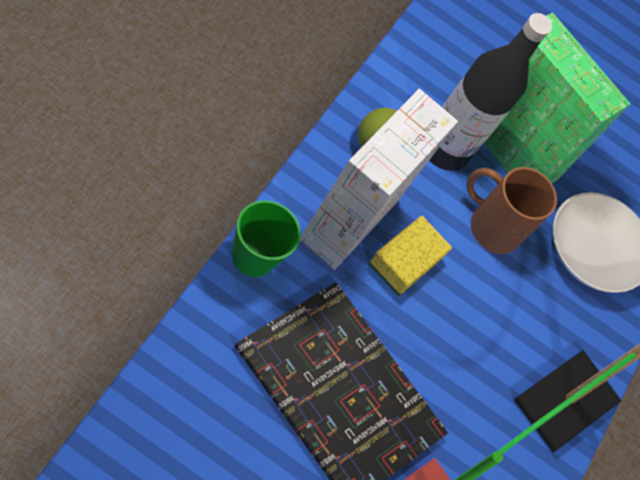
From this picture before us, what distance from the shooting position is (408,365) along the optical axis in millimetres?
1567

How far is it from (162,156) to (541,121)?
109.5 centimetres

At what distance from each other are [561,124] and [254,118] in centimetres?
113.8

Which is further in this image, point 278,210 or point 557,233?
point 557,233

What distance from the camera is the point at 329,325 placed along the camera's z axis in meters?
1.54

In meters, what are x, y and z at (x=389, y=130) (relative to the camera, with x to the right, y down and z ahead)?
(0.083, -0.130, 1.457)

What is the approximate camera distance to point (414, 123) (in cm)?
147.2

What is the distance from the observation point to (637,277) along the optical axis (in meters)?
1.71

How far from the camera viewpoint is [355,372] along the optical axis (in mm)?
1527

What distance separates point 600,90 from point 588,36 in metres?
0.36

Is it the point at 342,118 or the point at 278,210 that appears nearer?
the point at 278,210

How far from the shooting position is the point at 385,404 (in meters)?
1.52

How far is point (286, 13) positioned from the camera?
2.81 metres

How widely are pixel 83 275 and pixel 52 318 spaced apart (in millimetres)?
109

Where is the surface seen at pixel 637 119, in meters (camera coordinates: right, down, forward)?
(0.485, -0.184, 1.870)

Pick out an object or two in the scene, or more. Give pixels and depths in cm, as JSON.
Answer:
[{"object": "cup", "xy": [264, 237], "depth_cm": 157.3}, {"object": "sponge", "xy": [410, 255], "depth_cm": 159.6}]

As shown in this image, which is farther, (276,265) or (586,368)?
(586,368)

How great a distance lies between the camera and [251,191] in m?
2.57
